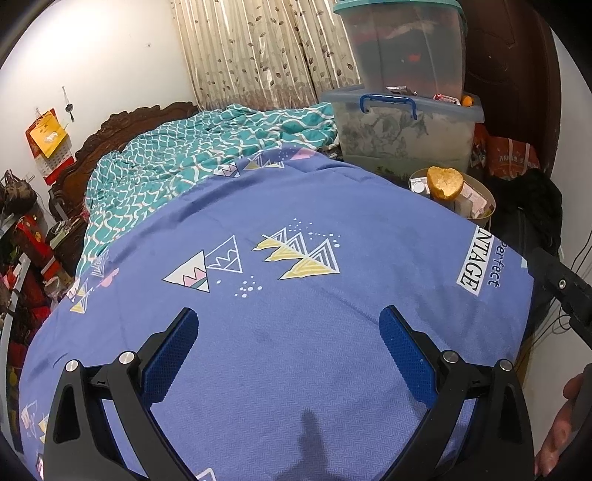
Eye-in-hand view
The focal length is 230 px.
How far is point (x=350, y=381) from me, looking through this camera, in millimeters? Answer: 183 mm
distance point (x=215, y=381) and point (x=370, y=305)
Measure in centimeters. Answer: 19 cm
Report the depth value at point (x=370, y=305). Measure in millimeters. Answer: 239 mm
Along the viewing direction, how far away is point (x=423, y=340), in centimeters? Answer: 8 cm
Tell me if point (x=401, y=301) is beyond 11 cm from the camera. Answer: yes
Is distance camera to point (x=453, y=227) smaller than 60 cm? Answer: yes
